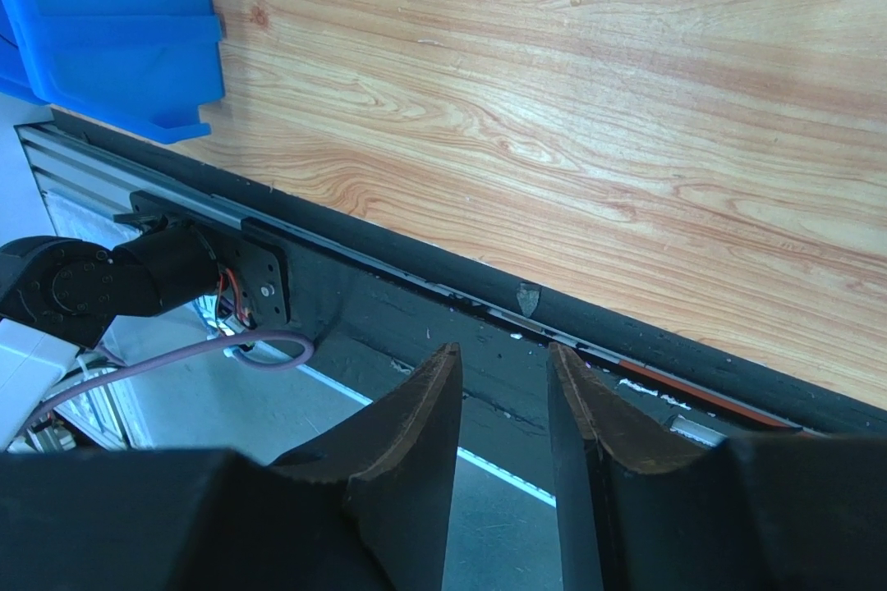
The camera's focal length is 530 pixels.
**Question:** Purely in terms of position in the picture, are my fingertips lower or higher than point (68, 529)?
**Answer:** Higher

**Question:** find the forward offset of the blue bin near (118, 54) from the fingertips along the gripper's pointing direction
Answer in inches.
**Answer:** Approximately 8.5 in

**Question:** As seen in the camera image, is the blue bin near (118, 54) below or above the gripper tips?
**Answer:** Above

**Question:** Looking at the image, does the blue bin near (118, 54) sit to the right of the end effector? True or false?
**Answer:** False

